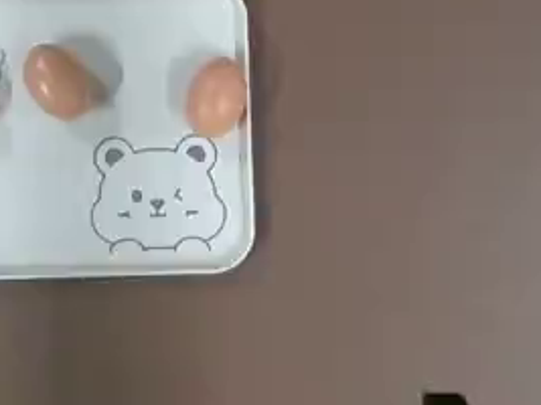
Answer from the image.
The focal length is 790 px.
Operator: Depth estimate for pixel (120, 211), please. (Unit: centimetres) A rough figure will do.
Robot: 60 cm.
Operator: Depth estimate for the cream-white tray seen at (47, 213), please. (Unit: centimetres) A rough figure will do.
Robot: 60 cm.
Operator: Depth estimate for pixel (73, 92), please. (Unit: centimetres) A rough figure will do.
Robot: 55 cm.
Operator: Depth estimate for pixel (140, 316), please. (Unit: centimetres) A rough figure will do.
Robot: 61 cm.
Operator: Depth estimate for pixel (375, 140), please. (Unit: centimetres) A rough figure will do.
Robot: 59 cm.
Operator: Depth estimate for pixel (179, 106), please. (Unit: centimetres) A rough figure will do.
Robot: 58 cm.
